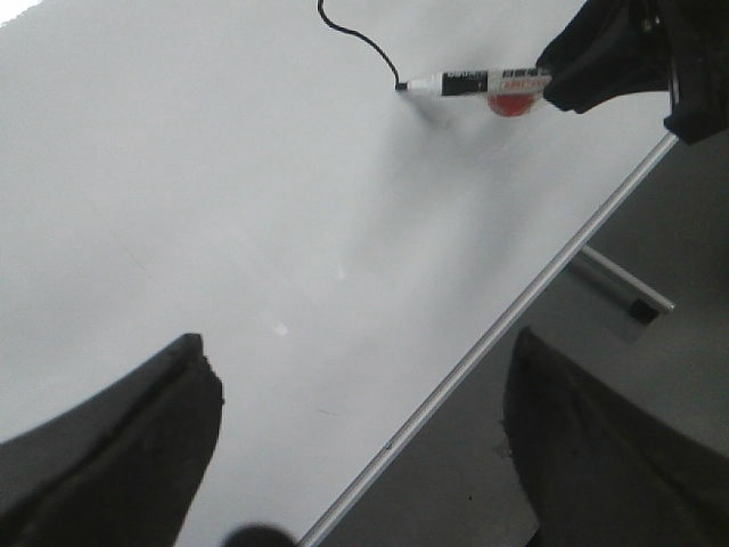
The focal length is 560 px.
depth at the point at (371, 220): 0.382m
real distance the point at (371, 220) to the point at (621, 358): 0.991m
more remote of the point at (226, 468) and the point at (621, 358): the point at (621, 358)
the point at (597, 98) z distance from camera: 0.318m
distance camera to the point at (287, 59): 0.322m
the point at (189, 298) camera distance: 0.321m
